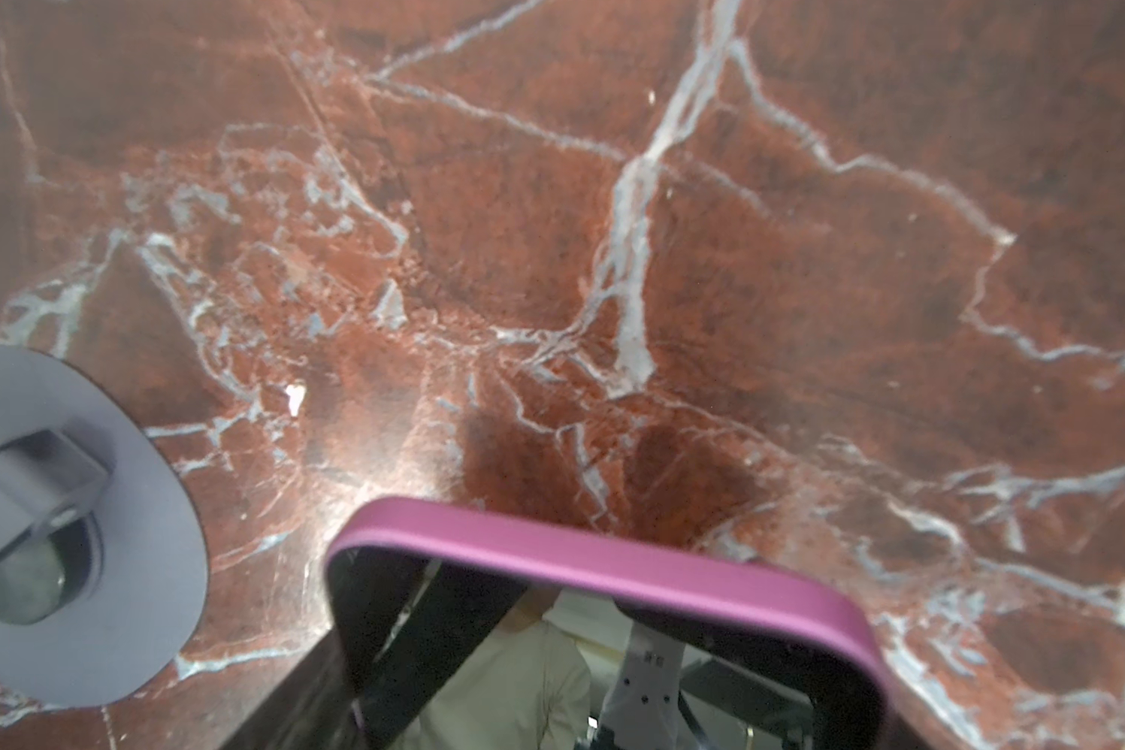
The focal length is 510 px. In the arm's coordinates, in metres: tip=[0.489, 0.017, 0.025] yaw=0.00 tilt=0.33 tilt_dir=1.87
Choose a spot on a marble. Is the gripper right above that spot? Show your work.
Marble: pixel (745, 220)
Where the gripper would land: (580, 578)
Offset right in the image ≈ 0.030 m
Offset up in the image ≈ 0.070 m
Image right, in the arm's axes = (cos(yaw), sin(yaw)) = (cos(0.00), sin(0.00)) = (1.000, 0.000)
Image up, in the arm's axes = (-sin(yaw), cos(yaw)) = (0.000, 1.000)
Move = offset right × image right + offset up × image up = 0.030 × (1.000, 0.000) + 0.070 × (0.000, 1.000) = (0.030, 0.070) m
New position = tip + move = (0.489, 0.017) + (0.030, 0.070) = (0.519, 0.087) m
Distance to move = √(0.030² + 0.070²) = 0.076 m
Lined up (within 0.02 m)? 0.076 ≥ 0.02, so no
